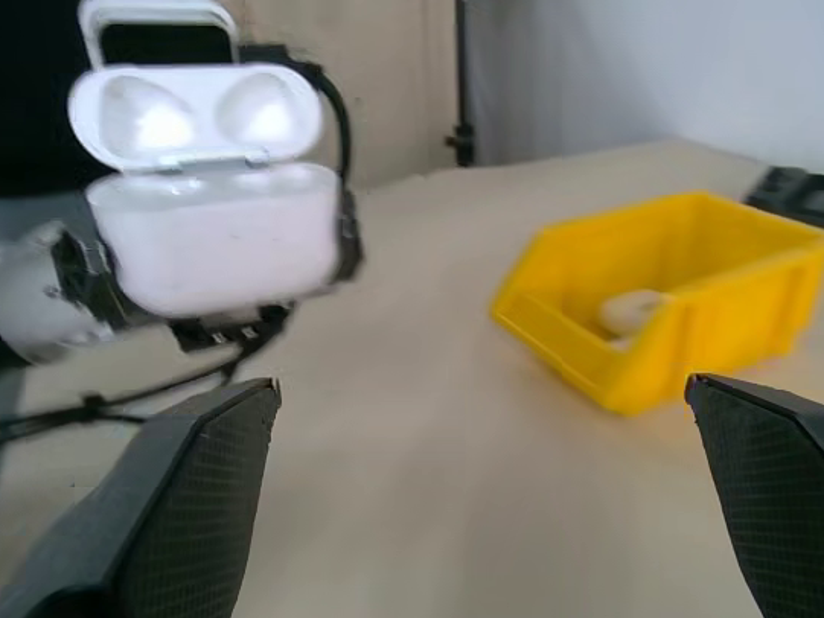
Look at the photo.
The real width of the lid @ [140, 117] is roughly 0.022m.
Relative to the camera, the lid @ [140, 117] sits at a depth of 0.130m.
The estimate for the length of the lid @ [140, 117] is 0.053m.
